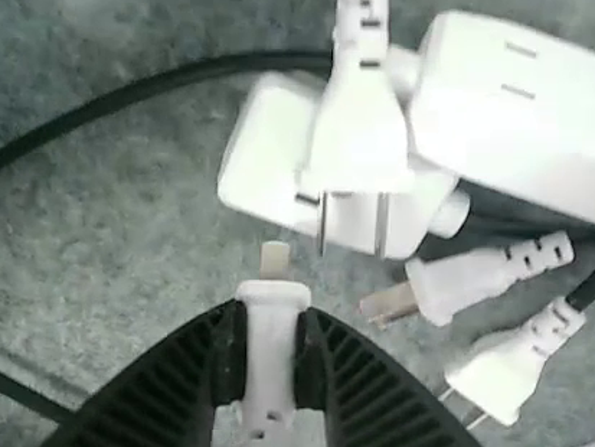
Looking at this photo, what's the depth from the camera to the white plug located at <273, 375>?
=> 0.130 metres
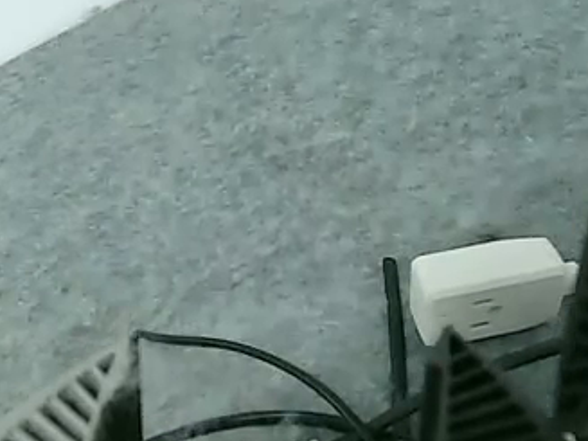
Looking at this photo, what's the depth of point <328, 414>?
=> 0.250 metres
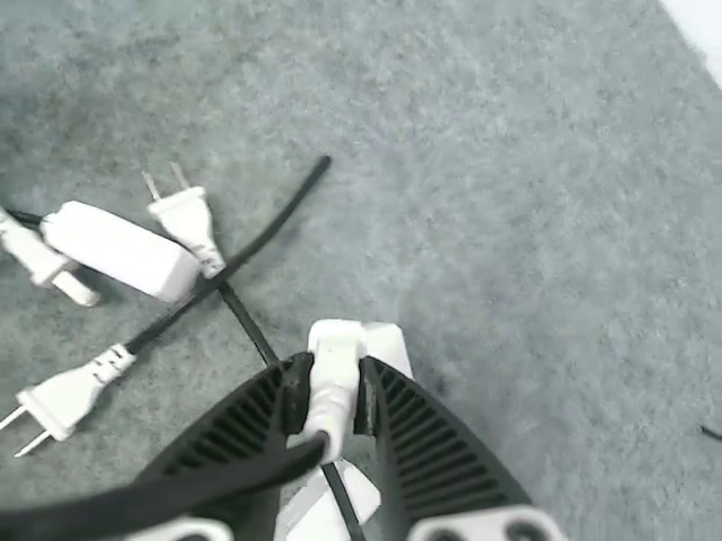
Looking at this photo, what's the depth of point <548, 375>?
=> 0.267 metres
